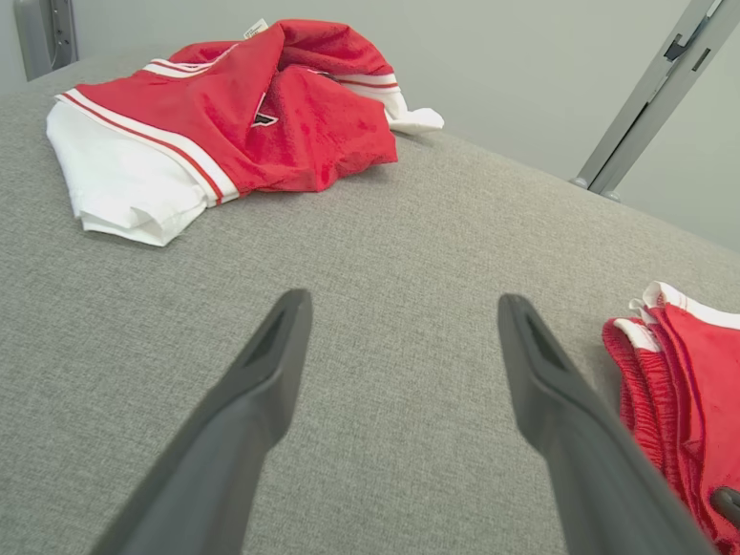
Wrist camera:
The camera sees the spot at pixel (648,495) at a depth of 60 millimetres.
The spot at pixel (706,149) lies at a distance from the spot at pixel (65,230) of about 901 millimetres.
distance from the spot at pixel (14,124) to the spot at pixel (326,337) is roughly 263 millimetres
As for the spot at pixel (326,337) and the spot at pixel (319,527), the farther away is the spot at pixel (326,337).
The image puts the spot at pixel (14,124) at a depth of 315 millimetres.
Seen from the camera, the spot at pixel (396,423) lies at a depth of 223 millimetres.
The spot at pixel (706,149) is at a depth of 747 millimetres.
